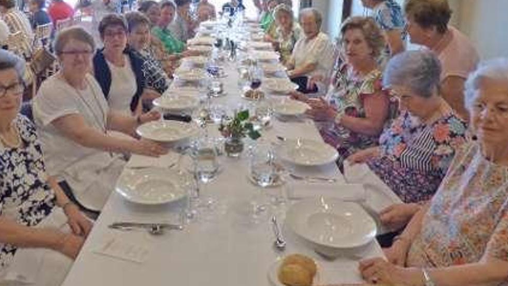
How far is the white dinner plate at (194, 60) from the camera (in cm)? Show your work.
Edges: (181, 59), (207, 60)
True size across the view ≈ 19.2 cm
Size in pixels = sqrt((207 - 181)^2 + (60 - 59)^2) = 26 px
Focal length ≈ 560 px
Depth = focal length * true size / size in pixels = 560 * 19.2 / 26 = 413.5 cm
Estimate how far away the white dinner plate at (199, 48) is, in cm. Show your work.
Edges: (187, 47), (211, 49)
True size across the view ≈ 20.8 cm
Size in pixels = sqrt((211 - 187)^2 + (49 - 47)^2) = 24 px
Depth = focal length * true size / size in pixels = 560 * 20.8 / 24 = 485.3 cm
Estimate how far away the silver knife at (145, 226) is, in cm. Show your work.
Edges: (108, 225), (183, 226)
True size across the view ≈ 19.6 cm
Size in pixels = sqrt((183 - 108)^2 + (226 - 225)^2) = 75 px
Depth = focal length * true size / size in pixels = 560 * 19.6 / 75 = 146.3 cm
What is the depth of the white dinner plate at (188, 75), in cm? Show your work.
Edges: (174, 77), (205, 74)
True size across the view ≈ 19.7 cm
Size in pixels = sqrt((205 - 174)^2 + (77 - 74)^2) = 31 px
Depth = focal length * true size / size in pixels = 560 * 19.7 / 31 = 355.9 cm
